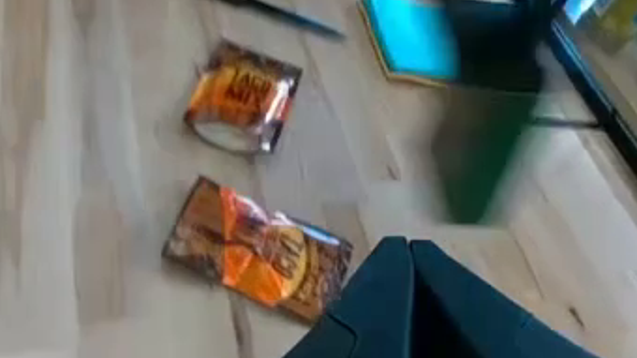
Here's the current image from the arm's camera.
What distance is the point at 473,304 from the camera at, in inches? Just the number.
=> 3.0
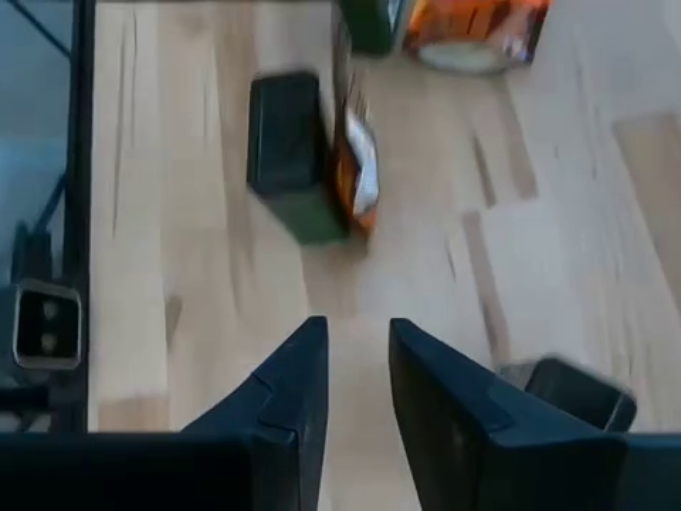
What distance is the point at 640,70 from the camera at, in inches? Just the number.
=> 10.3
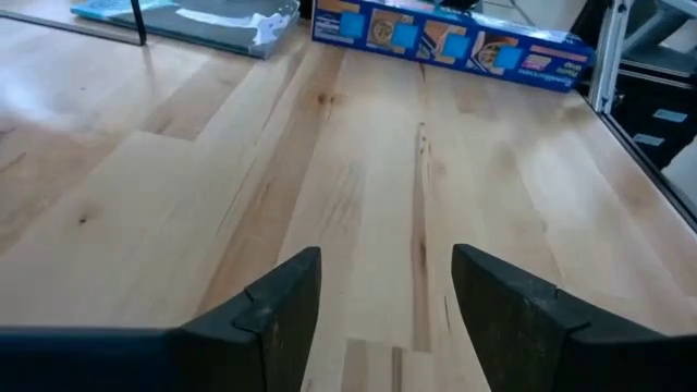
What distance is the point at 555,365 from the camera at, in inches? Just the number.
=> 2.3
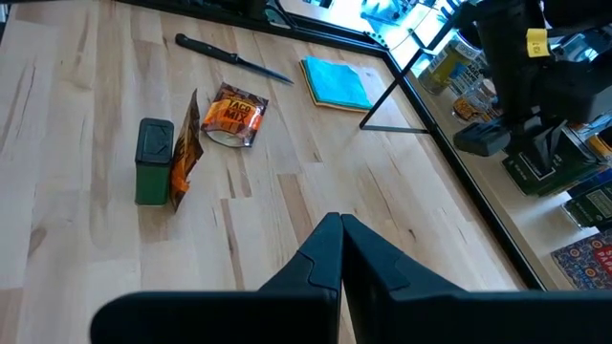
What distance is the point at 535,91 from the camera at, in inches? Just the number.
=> 12.7
